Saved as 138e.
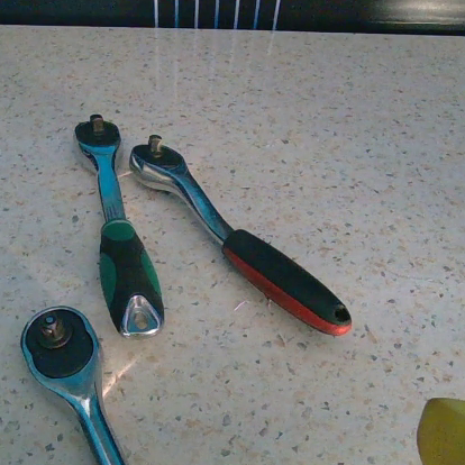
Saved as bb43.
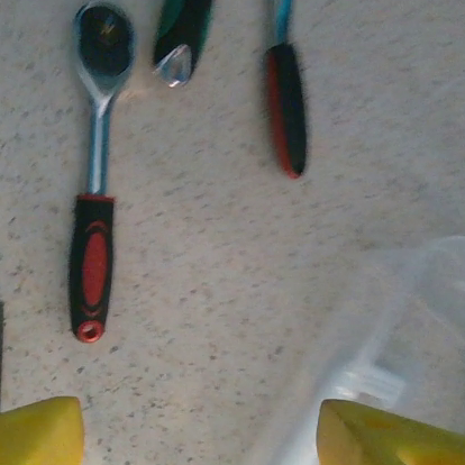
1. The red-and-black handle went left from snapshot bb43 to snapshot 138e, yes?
no
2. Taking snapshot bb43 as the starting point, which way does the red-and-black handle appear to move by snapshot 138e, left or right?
right
